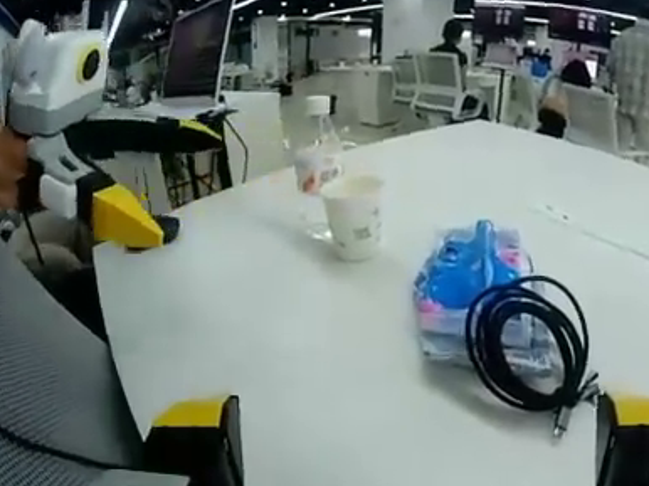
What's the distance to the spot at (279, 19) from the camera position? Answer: 547.7 centimeters from the camera.
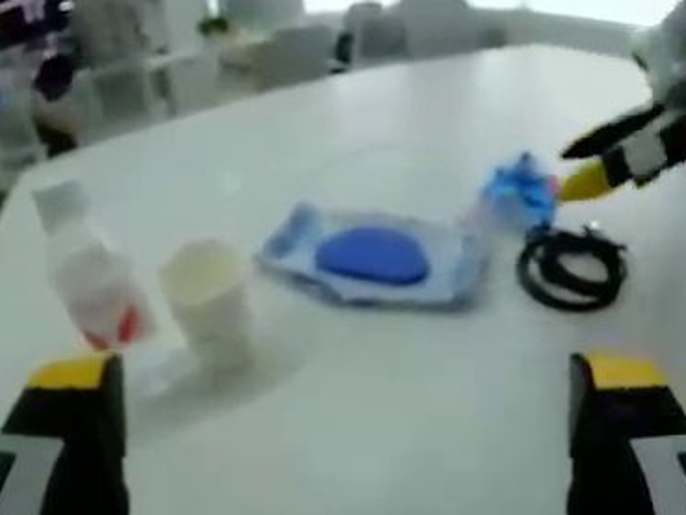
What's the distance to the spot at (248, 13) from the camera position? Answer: 496.6 centimeters from the camera.
